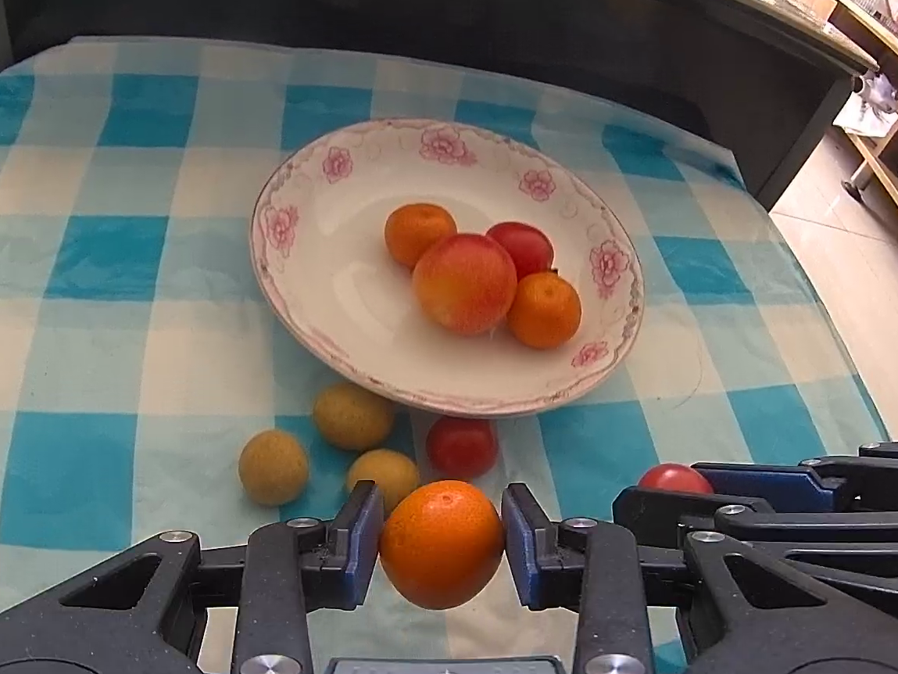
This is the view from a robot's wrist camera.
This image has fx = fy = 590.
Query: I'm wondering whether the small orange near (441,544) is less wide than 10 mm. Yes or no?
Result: No.
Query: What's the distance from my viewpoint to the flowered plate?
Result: Roughly 262 mm.
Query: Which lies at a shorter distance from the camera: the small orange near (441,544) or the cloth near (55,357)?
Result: The small orange.
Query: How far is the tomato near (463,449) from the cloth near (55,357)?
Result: Roughly 177 mm.
